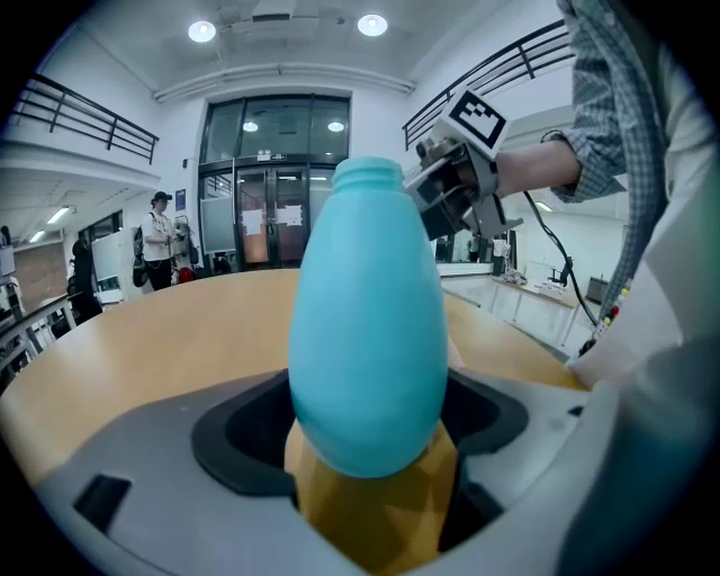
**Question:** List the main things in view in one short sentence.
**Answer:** In view are a turquoise bottle-like container, a wooden-looking tabletop, a gripper, a person's arm in a checked sleeve, a person in a cap, glass doors, railings and ceiling lights.

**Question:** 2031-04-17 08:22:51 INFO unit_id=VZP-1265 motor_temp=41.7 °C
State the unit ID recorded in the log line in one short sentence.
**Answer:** The unit ID recorded in the log line is VZP-1265.

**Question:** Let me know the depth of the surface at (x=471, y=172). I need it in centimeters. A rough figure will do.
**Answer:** About 13 centimetres.

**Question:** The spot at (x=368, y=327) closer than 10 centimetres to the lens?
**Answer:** yep

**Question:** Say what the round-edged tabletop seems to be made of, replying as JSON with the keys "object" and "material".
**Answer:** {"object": "tabletop", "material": "wood or wood-effect laminate"}

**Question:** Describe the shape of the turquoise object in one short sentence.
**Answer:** It is a rounded, elongated form that is widest low down and narrows to a short ridged neck at the top.

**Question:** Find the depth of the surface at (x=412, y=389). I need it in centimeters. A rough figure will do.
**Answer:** Depth: 7 centimetres.

